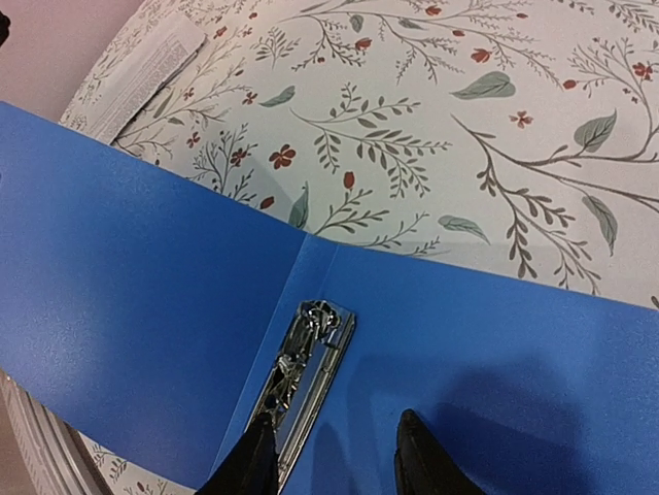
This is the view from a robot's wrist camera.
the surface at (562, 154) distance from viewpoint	133 mm.
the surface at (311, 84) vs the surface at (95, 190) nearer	The surface at (95, 190).
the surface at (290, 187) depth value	191 mm.
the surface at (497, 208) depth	141 mm.
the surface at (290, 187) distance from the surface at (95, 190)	102 mm.
